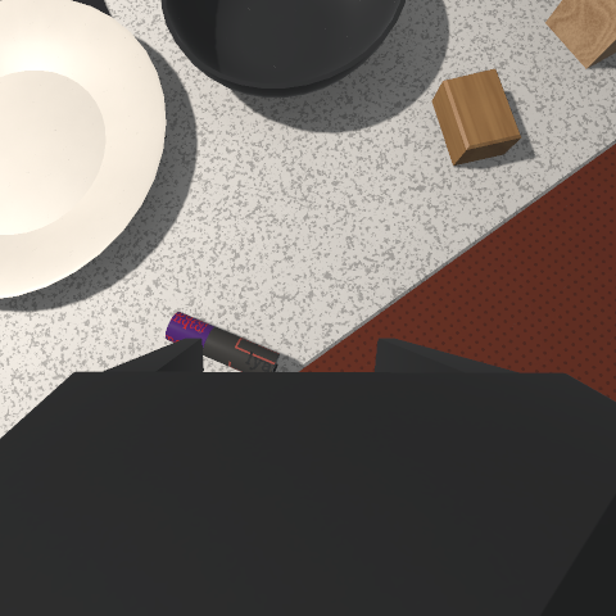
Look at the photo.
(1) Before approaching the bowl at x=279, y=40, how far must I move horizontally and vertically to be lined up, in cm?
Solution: Go 0.0 cm left and 16.3 cm up.
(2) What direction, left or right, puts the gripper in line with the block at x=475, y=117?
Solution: Right for the block at x=475, y=117.
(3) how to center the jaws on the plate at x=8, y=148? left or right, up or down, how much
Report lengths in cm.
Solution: Shift it 18.8 cm left and 9.3 cm up.
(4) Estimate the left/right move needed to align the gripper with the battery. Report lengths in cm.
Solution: Maybe 3.2 cm left.
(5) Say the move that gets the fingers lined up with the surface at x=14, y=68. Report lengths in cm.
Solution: Move 19.0 cm left and 14.9 cm up.
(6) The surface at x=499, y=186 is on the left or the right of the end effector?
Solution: I'm going with right.
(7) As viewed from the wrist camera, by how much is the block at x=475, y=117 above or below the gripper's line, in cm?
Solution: 10.4 cm up.
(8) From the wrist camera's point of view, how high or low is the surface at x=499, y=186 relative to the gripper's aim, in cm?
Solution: Moving 6.6 cm up aligns it.
